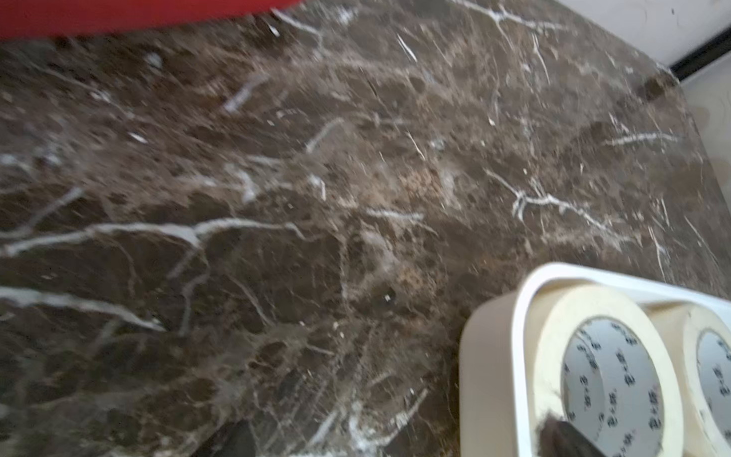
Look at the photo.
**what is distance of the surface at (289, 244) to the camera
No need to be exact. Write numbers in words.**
Twenty-one centimetres.

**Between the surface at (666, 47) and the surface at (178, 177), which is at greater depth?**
The surface at (666, 47).

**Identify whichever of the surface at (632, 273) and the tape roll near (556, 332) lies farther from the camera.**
The surface at (632, 273).

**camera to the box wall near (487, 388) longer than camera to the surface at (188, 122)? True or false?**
False.

